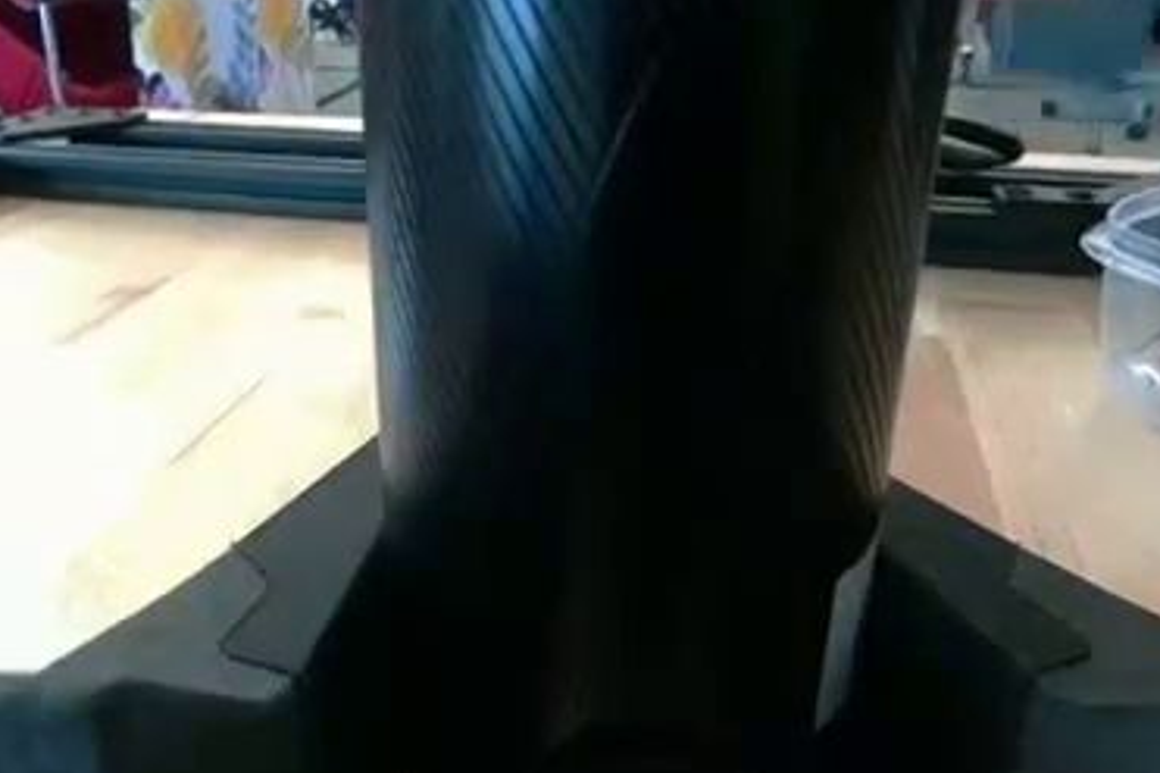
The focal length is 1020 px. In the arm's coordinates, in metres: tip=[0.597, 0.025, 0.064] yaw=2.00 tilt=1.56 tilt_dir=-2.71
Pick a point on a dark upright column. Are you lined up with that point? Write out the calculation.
Dark upright column: pixel (648, 126)
Where the gripper would land if it went straight down: below the picture
Offset right in the picture: about -0.001 m
Offset up in the picture: about -0.037 m (measured in the arm's xy plane; from this camera angle, the point appears above the landing spot)
Picture right, in the arm's axes = (cos(yaw), sin(yaw)) = (cos(2.00), sin(2.00)) = (-0.416, 0.909)
Picture up, in the arm's axes = (-sin(yaw), cos(yaw)) = (-0.909, -0.416)
Move = offset right * picture right + offset up * picture up = -0.001 * (-0.416, 0.909) + (-0.037) * (-0.909, -0.416) = (0.034, 0.014) m
Goal = tip + move = (0.597, 0.025) + (0.034, 0.014) = (0.631, 0.039) m
Length of the move = sqrt(0.034^2 + 0.014^2) = 0.037 m
Lined up (within 0.02 m)? 0.037 >= 0.02, so no
